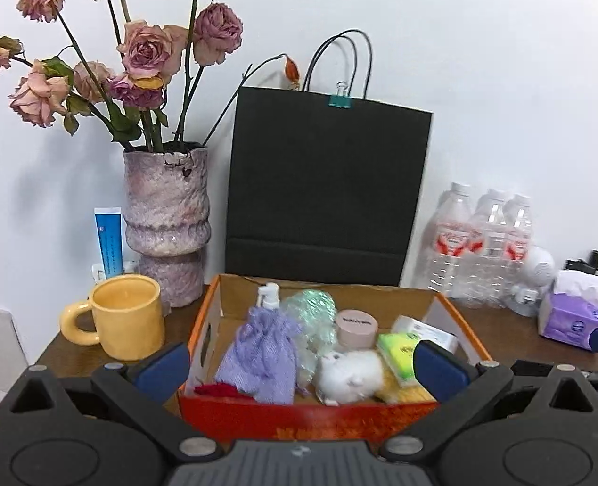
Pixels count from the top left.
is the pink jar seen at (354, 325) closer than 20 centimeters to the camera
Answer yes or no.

No

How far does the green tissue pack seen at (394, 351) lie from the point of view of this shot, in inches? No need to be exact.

About 13 inches from the camera.

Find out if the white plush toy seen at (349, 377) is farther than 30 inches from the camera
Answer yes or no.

No

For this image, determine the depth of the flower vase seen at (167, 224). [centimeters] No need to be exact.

45 centimeters, roughly.

